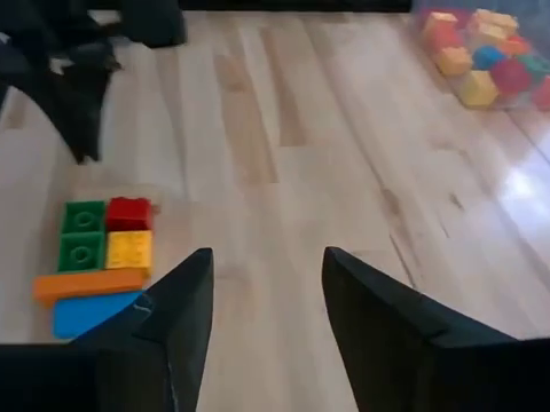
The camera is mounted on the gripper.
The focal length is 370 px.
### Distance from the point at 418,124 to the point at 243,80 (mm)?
213mm

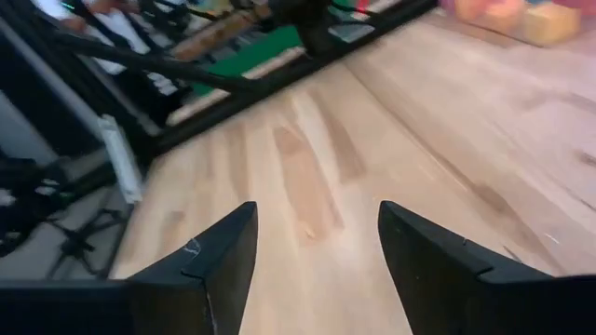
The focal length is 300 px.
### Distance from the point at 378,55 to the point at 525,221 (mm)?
339mm

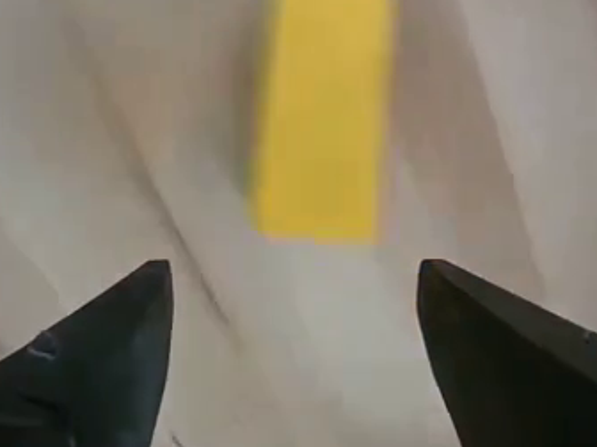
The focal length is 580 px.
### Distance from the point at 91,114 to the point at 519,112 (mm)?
116mm

